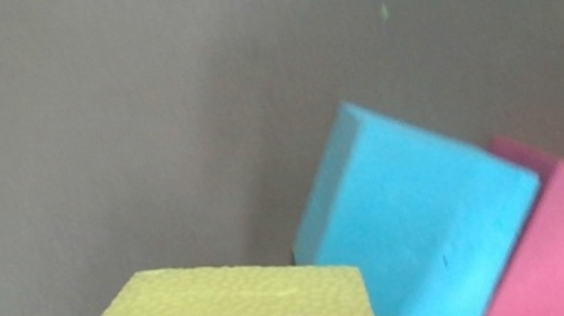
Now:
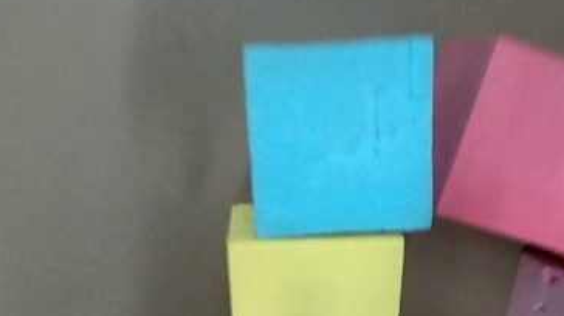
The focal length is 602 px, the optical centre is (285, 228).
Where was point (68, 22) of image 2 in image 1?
[143, 1]
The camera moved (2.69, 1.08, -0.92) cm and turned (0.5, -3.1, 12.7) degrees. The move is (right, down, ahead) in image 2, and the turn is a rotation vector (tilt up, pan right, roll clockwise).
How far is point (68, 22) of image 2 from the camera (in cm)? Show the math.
In image 1: (143, 1)
Lens distortion: small
Corrected for the turn = (143, 1) rotated by (-0.5, 3.1, -12.7) degrees = (132, 42)
Disparity in x = 132 − 68 = 64 px
Pixels from centre = 132 − 285 = -153 px
Depth = (focal length × move right − pixels from centre × move ahead) / disparity = (602 × 2.69 − (-153) × (-0.92)) / 64 = (1619.38 − 140.76) / 64 = 1478.62 / 64 = 23.1 cm
